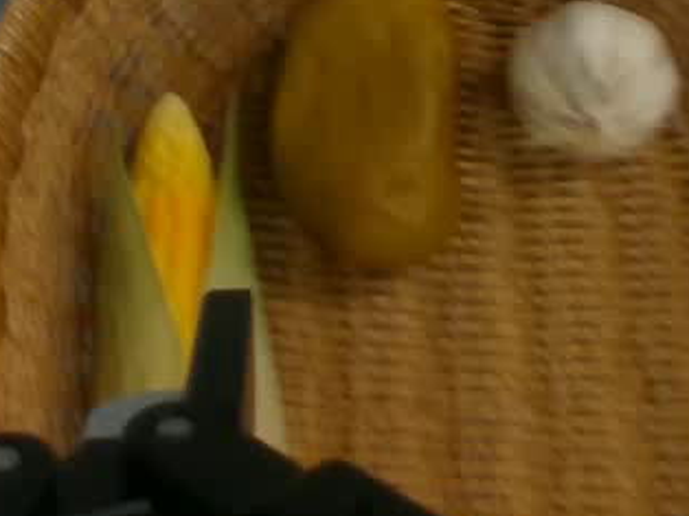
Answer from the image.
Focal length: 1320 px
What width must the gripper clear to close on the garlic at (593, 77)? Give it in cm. 5 centimetres.
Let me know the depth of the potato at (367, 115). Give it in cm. 37 centimetres.
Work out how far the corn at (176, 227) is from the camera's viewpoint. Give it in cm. 38 centimetres.
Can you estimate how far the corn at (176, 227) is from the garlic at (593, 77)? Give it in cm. 13 centimetres.
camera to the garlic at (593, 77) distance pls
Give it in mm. 377 millimetres.
